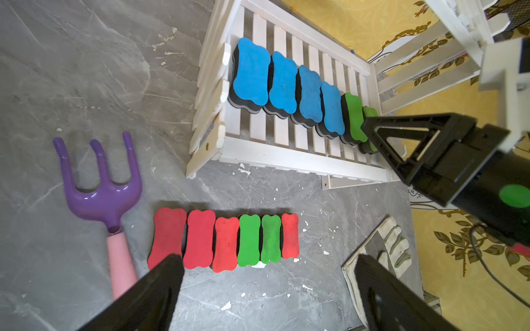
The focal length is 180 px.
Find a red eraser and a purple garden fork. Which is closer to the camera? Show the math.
Red eraser: at (170, 218), depth ~ 24.4 cm
Purple garden fork: at (102, 205), depth ~ 22.0 cm
Compare the depths: 22.0 < 24.4
Closer to the camera: purple garden fork
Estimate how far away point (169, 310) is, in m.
0.090
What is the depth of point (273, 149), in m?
0.197
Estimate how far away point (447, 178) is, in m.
0.146
